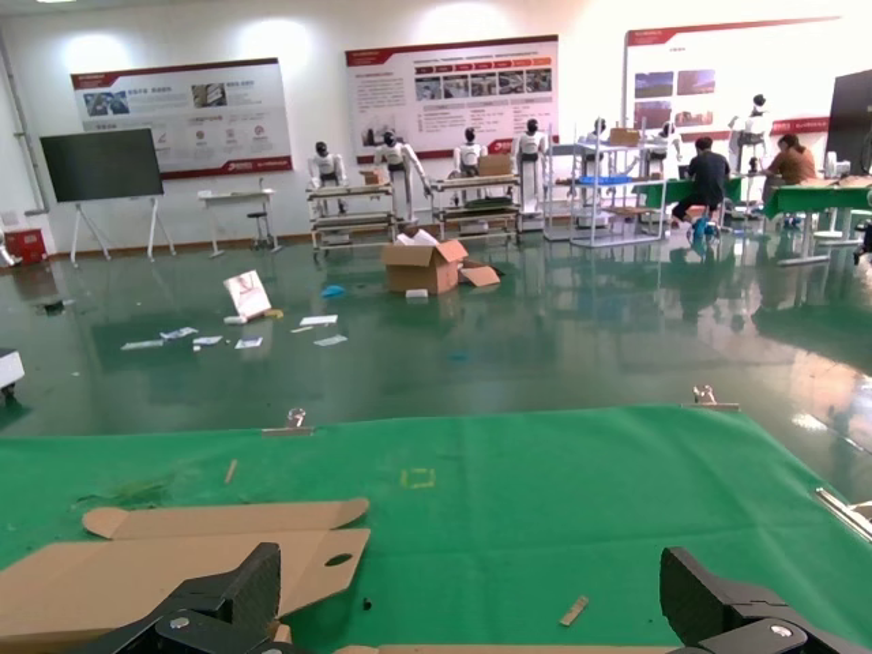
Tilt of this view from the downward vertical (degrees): 74 deg
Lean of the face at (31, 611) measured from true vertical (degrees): 75 deg
